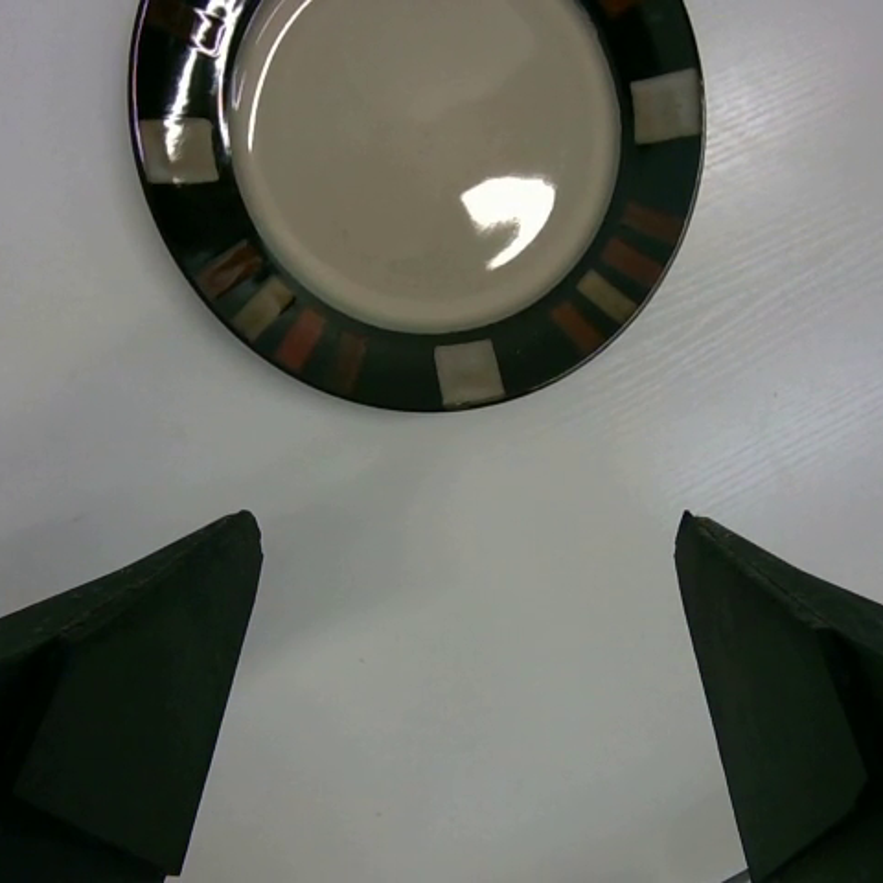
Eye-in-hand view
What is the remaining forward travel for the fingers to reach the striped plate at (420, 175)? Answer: Roughly 19 centimetres.
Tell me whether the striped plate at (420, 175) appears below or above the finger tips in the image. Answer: Above.
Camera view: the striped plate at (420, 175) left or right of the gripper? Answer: Left.
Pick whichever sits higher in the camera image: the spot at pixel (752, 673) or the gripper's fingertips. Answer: The gripper's fingertips.
